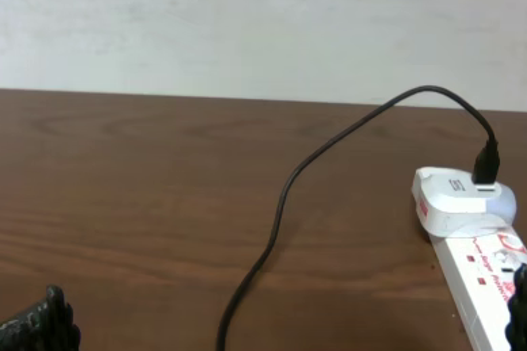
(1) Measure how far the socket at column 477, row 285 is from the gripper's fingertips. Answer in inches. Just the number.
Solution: 9.4
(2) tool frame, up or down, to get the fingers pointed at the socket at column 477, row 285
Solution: down
